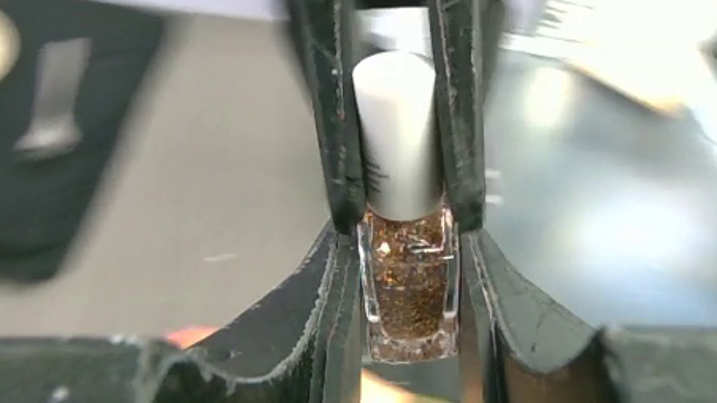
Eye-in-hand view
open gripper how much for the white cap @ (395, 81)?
1.3 cm.
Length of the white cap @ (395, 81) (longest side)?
3.3 cm.
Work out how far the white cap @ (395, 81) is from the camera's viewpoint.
10.8 cm.
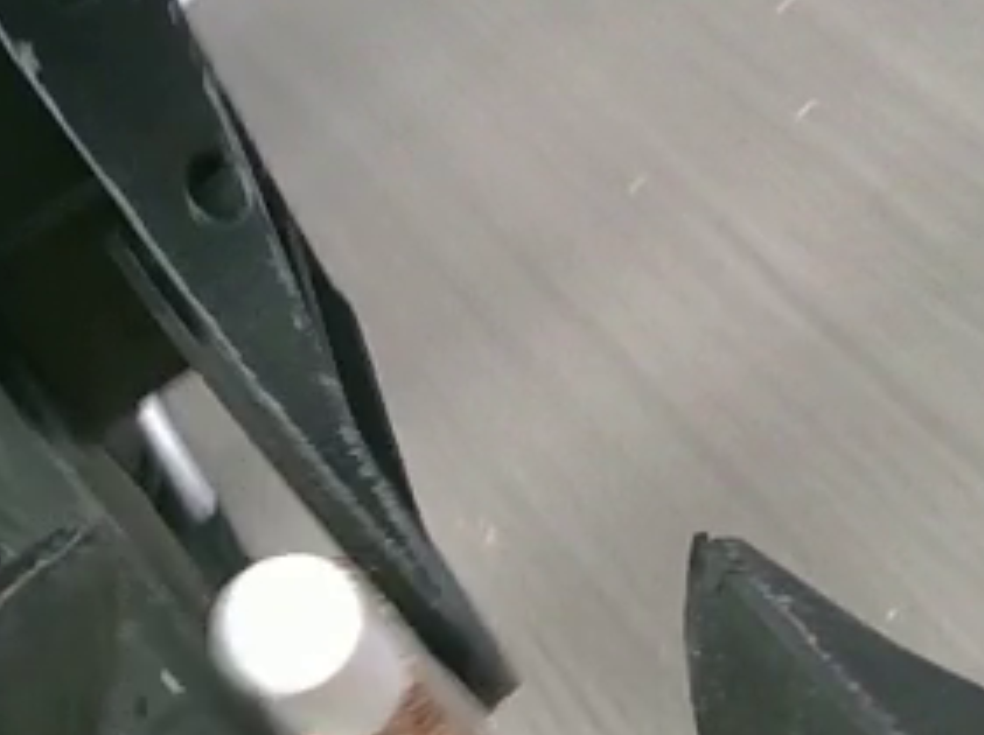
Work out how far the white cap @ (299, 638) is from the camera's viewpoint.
14.8 cm.
